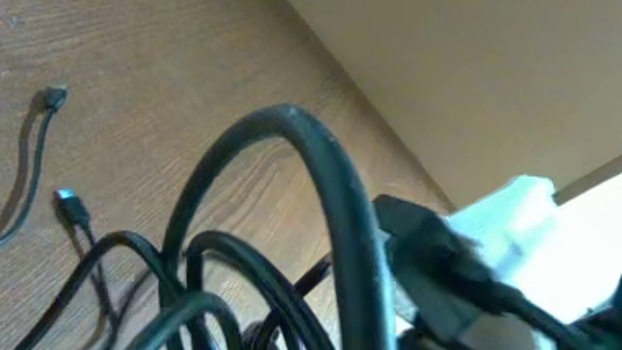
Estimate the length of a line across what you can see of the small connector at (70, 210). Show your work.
Actual size ≈ 2.3 cm
Edges: (59, 190), (79, 224)
Size in the image = √((79 - 59)² + (224 - 190)²) = 39 px
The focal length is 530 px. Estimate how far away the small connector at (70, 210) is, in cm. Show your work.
Depth = focal length · actual size / size in the image = 530 · 2.3 / 39 = 31.3 cm
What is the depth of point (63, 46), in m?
0.37
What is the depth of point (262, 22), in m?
0.72
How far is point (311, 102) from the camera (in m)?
0.70
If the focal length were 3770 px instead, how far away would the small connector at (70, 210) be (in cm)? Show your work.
Depth = focal length · actual size / size in the image = 3770 · 2.3 / 39 = 222.3 cm
